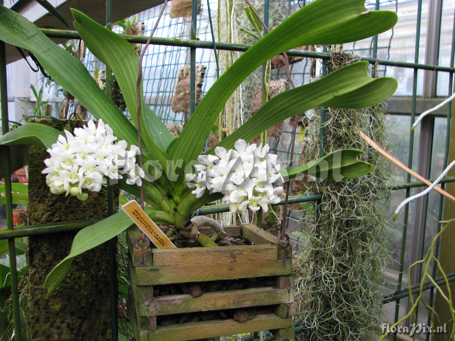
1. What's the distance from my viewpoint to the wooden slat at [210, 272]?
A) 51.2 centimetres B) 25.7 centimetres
A)
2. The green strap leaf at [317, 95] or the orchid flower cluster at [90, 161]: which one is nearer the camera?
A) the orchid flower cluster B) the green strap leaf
A)
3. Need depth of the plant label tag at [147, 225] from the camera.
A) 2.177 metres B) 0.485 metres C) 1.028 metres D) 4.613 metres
B)
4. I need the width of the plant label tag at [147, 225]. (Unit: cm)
1.8 centimetres.
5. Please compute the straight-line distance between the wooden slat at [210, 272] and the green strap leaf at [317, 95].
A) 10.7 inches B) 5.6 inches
A)
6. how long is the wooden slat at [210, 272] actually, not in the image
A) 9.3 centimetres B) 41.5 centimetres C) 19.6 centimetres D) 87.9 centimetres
C)
